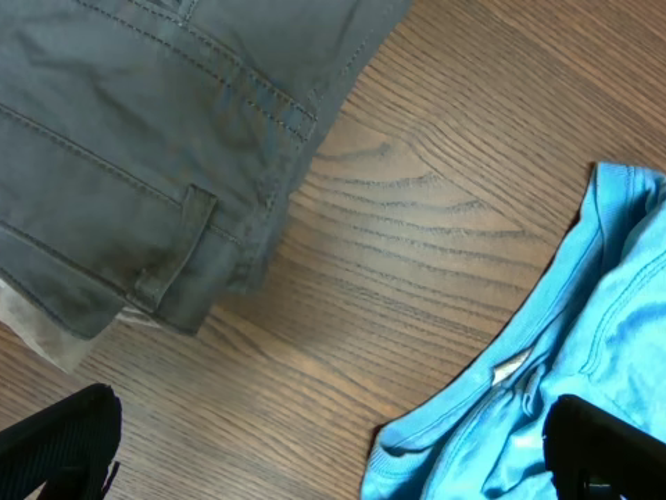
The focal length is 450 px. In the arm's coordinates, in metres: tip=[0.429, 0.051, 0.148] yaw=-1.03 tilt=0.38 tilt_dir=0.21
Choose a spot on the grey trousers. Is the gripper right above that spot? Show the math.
Grey trousers: pixel (110, 124)
Where the gripper would land: (297, 284)
Offset right in the image ~ -0.069 m
Offset up in the image ~ 0.070 m
Image right, in the arm's axes = (cos(yaw), sin(yaw)) = (cos(-1.03), sin(-1.03)) = (0.515, -0.857)
Image up, in the arm's axes = (-sin(yaw), cos(yaw)) = (0.857, 0.515)
Move = offset right * image right + offset up * image up = -0.069 * (0.515, -0.857) + 0.070 * (0.857, 0.515) = (0.024, 0.095) m
New position = tip + move = (0.429, 0.051) + (0.024, 0.095) = (0.453, 0.146) m
Length of the move = sqrt(0.024**2 + 0.095**2) = 0.098 m
Lined up (within 0.02 m)? 0.098 >= 0.02, so no
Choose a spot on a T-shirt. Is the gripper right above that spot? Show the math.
T-shirt: pixel (634, 334)
Where the gripper would land: (297, 284)
Offset right in the image ~ 0.192 m
Offset up in the image ~ -0.028 m
Image right, in the arm's axes = (cos(yaw), sin(yaw)) = (cos(-1.03), sin(-1.03)) = (0.515, -0.857)
Image up, in the arm's axes = (-sin(yaw), cos(yaw)) = (0.857, 0.515)
Move = offset right * image right + offset up * image up = 0.192 * (0.515, -0.857) + (-0.028) * (0.857, 0.515) = (0.075, -0.179) m
New position = tip + move = (0.429, 0.051) + (0.075, -0.179) = (0.504, -0.128) m
Length of the move = sqrt(0.075**2 + (-0.179)**2) = 0.194 m
Lined up (within 0.02 m)? 0.194 >= 0.02, so no
